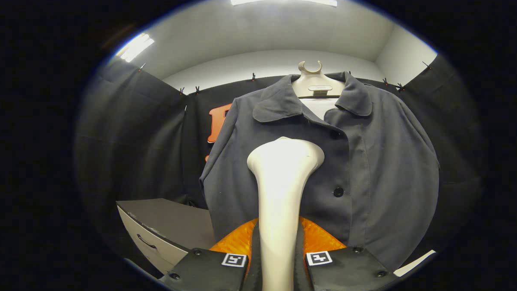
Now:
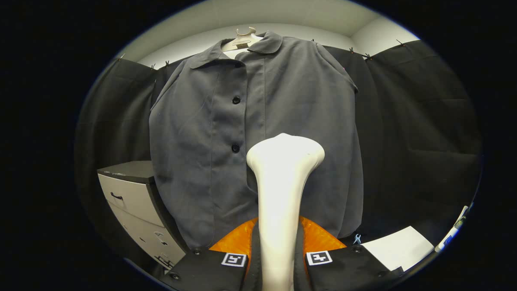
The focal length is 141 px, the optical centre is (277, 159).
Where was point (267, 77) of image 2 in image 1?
[370, 159]
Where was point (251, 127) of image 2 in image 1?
[355, 224]
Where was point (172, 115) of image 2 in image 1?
[240, 194]
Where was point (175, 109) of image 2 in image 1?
[243, 186]
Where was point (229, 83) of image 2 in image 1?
[327, 162]
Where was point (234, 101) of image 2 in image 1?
[338, 191]
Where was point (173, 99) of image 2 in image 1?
[236, 169]
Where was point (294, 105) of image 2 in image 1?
[394, 196]
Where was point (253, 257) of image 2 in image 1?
on the gripper
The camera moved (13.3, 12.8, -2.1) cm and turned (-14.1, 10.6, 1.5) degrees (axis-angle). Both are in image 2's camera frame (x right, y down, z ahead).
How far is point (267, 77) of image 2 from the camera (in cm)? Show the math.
In image 1: (370, 159)
Lens distortion: too large to triangulate
Depth ≈ 23.4 cm
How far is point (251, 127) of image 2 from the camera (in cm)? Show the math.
In image 1: (355, 224)
Lens distortion: too large to triangulate
Depth ≈ 23.6 cm
